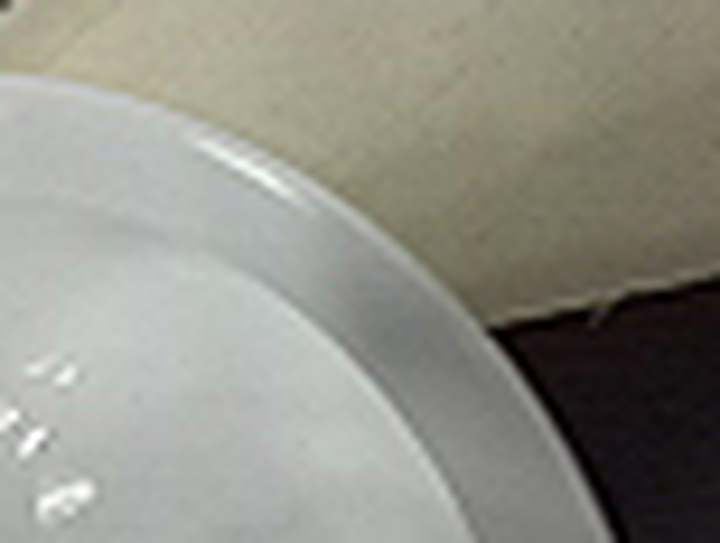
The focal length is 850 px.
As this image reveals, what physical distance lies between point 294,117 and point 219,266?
846 mm

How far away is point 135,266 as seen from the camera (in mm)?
196

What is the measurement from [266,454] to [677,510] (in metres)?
0.293

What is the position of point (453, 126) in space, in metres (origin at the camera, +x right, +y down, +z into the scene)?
(0.099, -0.153, 0.889)

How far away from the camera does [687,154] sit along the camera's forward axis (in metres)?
0.754

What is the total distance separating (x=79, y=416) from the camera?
0.204 metres

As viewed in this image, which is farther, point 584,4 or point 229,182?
point 584,4

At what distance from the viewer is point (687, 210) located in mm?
745

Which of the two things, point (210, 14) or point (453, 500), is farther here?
point (210, 14)

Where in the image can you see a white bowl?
(32, 444)

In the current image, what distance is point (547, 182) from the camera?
82.2 centimetres

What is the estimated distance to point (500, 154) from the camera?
33.66 inches

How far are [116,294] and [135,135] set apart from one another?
45 mm

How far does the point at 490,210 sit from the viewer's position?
848 mm

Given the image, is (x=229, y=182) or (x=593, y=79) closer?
(x=229, y=182)

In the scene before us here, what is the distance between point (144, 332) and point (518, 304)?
643mm

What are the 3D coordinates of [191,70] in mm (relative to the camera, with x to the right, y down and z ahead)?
(-219, -264, 1116)

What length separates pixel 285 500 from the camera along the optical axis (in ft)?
0.656
